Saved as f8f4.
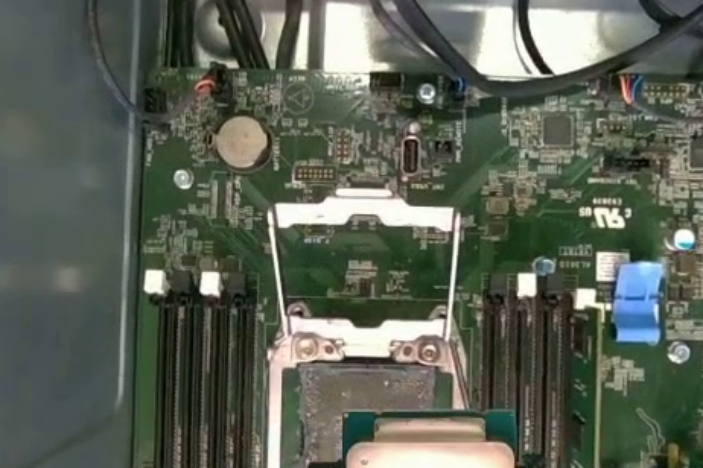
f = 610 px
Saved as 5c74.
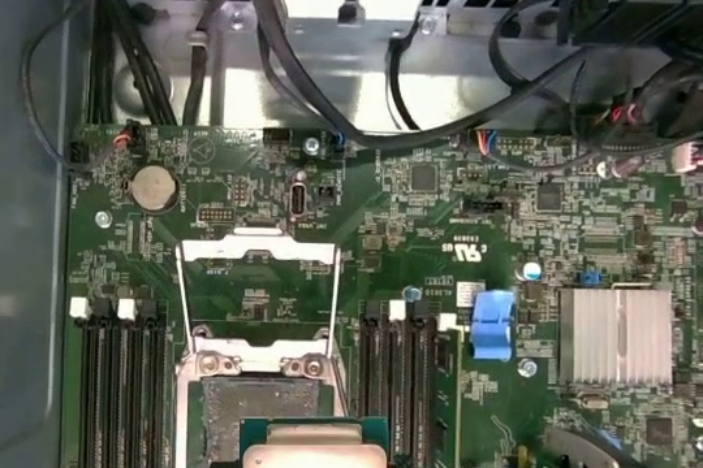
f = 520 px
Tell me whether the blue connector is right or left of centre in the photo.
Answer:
right
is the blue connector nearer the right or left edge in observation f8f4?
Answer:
right
